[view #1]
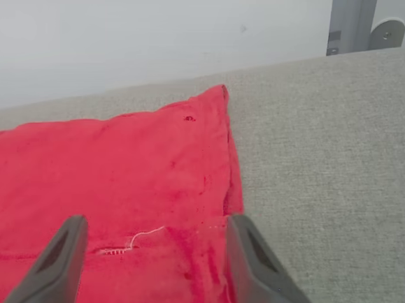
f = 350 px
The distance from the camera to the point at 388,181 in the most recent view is 21 centimeters.
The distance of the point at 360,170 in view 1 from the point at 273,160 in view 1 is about 5 centimeters.
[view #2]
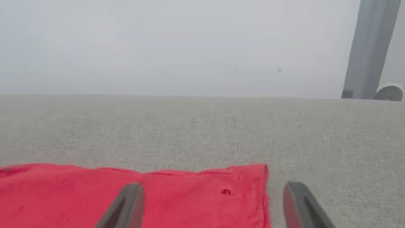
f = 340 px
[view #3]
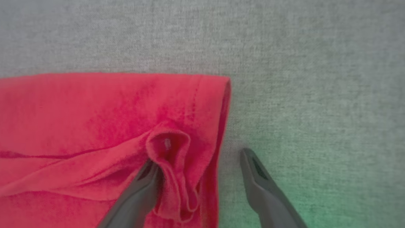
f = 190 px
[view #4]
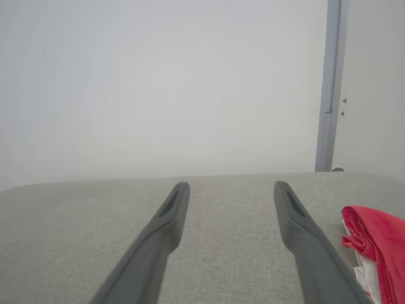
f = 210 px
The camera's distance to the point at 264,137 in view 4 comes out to 65 centimeters.
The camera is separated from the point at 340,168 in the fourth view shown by 63 centimeters.
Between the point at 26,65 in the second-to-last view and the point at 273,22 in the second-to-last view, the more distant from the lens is the point at 26,65 in the second-to-last view.
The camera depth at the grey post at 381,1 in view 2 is 50 centimeters.
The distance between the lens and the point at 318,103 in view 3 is 9 centimeters.
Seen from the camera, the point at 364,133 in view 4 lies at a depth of 58 centimeters.
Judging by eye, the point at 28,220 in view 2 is 26 centimeters from the camera.
